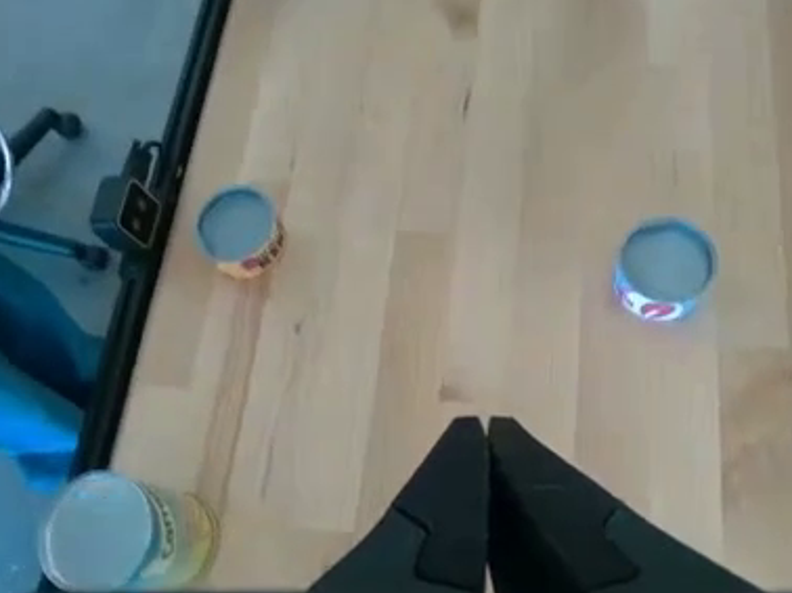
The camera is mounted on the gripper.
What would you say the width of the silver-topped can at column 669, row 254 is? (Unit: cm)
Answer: 6.2
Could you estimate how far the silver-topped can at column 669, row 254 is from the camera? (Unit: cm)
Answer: 46.4
